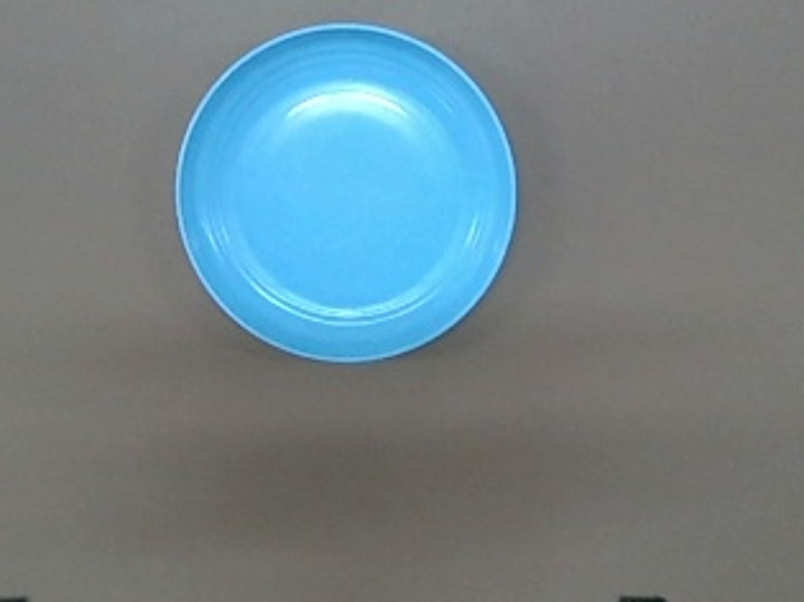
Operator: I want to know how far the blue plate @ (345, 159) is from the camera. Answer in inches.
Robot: 23.2in
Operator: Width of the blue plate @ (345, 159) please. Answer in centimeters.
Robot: 19.6cm
